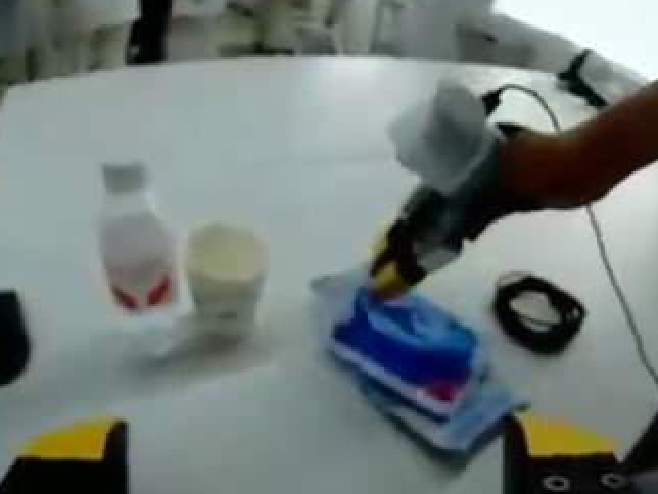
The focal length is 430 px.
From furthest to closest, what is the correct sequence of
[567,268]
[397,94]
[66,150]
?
1. [397,94]
2. [66,150]
3. [567,268]

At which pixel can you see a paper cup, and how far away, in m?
[225, 278], 0.318 m

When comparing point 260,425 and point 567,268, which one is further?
point 567,268

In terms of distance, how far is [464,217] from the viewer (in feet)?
1.066

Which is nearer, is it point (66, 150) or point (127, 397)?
point (127, 397)

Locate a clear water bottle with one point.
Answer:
(135, 243)

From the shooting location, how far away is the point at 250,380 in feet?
1.127

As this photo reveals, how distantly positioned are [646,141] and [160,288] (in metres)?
0.380

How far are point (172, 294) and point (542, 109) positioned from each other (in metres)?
1.276

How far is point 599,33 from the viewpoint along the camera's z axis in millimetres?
2097

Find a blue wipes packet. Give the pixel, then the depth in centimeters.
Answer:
(409,356), 35.2 centimeters

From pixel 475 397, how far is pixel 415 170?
202mm

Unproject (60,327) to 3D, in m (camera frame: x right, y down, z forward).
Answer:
(-0.248, 0.077, 0.342)

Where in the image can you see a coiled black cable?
(538, 311)

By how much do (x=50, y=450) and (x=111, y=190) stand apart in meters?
0.202

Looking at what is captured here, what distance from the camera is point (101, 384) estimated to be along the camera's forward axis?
1.012ft

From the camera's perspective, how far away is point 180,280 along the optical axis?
419 mm

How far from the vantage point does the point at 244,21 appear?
11.617 feet

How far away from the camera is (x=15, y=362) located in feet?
0.956

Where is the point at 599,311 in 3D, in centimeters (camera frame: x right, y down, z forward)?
(34.9, 8.4, 47.6)

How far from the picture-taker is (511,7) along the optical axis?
8.470 feet
